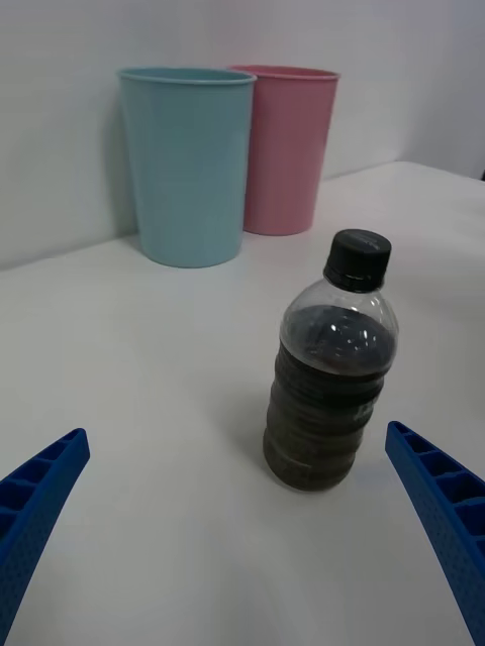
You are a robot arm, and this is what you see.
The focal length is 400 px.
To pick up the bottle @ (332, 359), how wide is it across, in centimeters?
6.3 centimeters
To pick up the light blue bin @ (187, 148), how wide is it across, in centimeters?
14.5 centimeters
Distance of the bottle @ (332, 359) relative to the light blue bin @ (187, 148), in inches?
13.4 inches
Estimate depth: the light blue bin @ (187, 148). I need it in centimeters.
45.0 centimeters
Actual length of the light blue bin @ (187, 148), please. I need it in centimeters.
26.6 centimeters
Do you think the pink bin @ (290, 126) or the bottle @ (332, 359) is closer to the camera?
The bottle
